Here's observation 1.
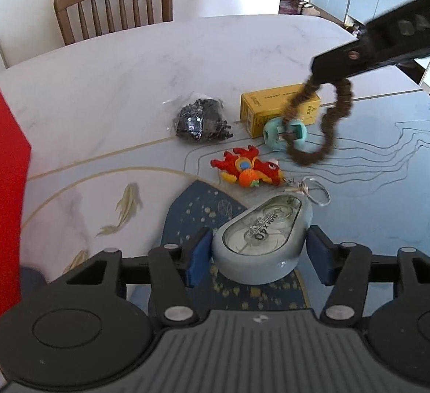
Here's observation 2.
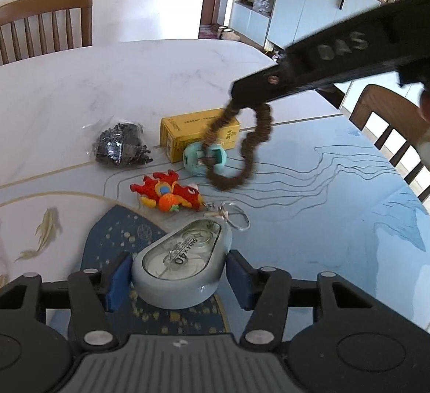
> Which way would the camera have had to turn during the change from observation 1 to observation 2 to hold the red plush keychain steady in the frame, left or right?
Left.
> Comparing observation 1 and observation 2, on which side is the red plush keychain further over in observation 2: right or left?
Left.
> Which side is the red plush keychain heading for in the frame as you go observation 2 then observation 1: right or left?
Right.
